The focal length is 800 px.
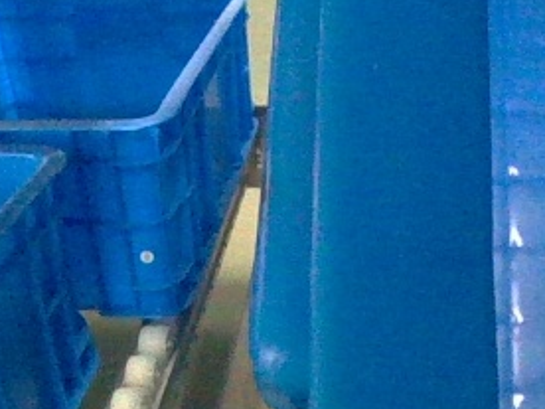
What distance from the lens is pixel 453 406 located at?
0.212 feet

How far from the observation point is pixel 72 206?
0.565 meters

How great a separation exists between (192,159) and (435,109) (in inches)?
22.12

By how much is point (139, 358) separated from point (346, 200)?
0.529 metres

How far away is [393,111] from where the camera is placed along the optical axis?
0.073m

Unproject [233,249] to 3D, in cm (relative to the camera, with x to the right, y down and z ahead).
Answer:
(-4.0, 4.8, 83.1)

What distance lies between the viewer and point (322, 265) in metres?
0.069

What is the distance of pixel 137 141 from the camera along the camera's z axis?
536 mm

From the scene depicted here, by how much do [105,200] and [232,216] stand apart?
0.241 metres

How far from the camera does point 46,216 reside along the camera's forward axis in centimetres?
48.2

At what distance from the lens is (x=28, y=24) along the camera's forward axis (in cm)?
94.6

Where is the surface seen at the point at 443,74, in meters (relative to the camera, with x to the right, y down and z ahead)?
(0.016, -0.012, 0.074)

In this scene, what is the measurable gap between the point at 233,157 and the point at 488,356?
0.736 m

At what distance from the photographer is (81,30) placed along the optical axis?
940mm

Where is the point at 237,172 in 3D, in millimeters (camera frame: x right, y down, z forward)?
(-35, -31, 813)

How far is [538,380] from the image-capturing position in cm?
21.6
